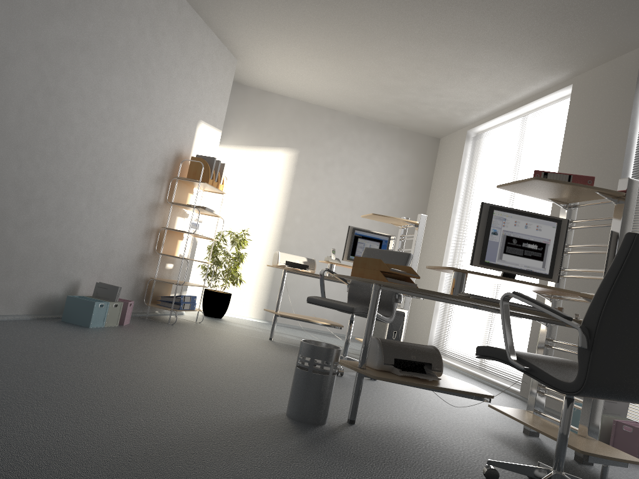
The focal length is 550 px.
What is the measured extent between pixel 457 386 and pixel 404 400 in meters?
0.92

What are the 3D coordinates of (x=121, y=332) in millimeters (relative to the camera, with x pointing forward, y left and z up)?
(4179, 1491, -700)

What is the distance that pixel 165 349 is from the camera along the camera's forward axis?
12.5 feet

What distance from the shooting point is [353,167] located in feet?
24.8

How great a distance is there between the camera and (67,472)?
61.8 inches

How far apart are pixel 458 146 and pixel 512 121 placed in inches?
42.2

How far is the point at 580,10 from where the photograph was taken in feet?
13.3

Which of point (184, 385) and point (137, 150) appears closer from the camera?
point (184, 385)

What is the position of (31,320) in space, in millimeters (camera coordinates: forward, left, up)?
(3876, 2017, -570)

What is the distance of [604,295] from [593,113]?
135 inches

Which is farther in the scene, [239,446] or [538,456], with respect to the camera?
[538,456]

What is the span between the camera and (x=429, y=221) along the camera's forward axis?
300 inches

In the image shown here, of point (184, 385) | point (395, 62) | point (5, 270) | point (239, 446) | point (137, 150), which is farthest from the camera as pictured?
point (395, 62)

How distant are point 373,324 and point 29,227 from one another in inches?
99.1

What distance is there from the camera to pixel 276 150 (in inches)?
288

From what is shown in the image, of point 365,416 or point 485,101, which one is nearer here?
point 365,416

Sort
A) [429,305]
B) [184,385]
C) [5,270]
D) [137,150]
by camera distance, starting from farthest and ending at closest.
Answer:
[429,305]
[137,150]
[5,270]
[184,385]

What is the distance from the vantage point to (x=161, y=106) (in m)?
5.10

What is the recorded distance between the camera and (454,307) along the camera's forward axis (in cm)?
656

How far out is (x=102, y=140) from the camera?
4.37m

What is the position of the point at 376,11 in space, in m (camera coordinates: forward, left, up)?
(4.67, -0.48, 1.92)

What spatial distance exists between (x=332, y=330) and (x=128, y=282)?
316 centimetres

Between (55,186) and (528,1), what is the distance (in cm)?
370
